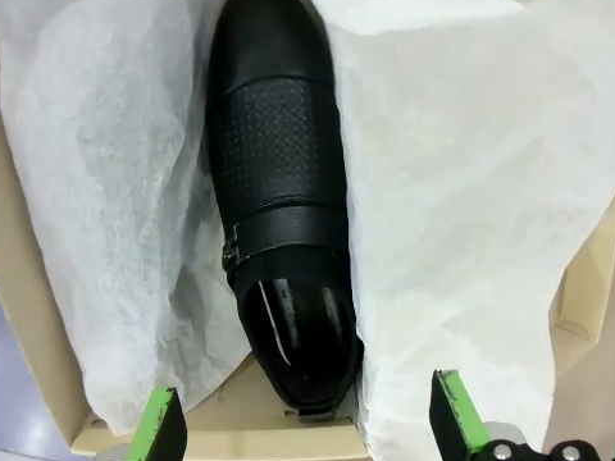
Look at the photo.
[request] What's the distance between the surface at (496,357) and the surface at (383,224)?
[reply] The actual distance between the surface at (496,357) and the surface at (383,224) is close to 114 mm.
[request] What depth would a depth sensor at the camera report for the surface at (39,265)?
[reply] The camera sees the surface at (39,265) at a depth of 286 mm.
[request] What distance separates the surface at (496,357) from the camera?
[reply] Relative to the camera, the surface at (496,357) sits at a depth of 250 mm.
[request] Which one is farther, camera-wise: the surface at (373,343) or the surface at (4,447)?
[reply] As for the surface at (373,343) and the surface at (4,447), the farther away is the surface at (4,447).
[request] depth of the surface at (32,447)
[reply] From the viewpoint of this photo, the surface at (32,447) is 1778 mm away.
